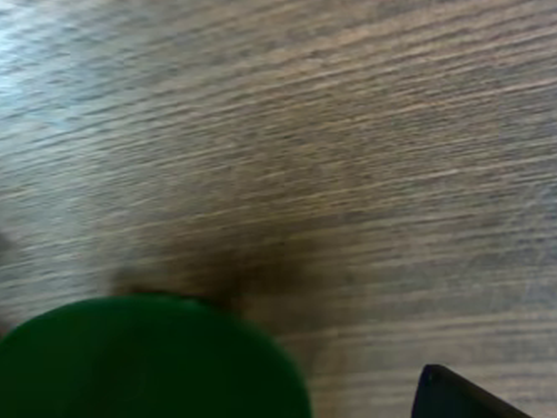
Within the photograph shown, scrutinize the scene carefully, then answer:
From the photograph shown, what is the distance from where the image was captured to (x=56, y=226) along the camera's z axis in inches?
5.01

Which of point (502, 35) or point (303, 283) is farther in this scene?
point (303, 283)

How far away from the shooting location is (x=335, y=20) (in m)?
0.11

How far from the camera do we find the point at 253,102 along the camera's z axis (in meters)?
0.11

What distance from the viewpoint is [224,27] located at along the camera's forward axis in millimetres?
107

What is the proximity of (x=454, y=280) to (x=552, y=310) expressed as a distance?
0.065 feet

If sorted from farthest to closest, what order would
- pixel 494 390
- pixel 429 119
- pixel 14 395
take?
pixel 494 390 → pixel 429 119 → pixel 14 395

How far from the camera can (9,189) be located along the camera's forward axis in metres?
0.12

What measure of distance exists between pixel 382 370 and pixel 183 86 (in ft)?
0.26

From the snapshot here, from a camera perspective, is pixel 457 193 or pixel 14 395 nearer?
pixel 14 395

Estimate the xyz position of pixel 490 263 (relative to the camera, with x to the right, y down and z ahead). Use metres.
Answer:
(0.042, 0.011, 0.121)

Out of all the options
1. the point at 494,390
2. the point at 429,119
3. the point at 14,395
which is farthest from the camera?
the point at 494,390

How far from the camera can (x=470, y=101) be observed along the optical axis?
10.9cm

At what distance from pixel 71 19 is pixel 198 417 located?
8.4 centimetres

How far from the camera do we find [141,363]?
0.10m

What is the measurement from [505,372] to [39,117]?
0.387 ft

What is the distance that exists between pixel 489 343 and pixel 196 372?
0.06 m

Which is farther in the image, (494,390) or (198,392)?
(494,390)

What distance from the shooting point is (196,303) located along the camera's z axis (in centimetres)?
12.8

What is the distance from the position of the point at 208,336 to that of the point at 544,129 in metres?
0.08

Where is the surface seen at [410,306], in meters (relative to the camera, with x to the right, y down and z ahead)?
(0.028, 0.021, 0.126)

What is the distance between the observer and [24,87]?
0.12 meters

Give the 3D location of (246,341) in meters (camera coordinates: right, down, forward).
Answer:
(-0.007, 0.028, 0.116)
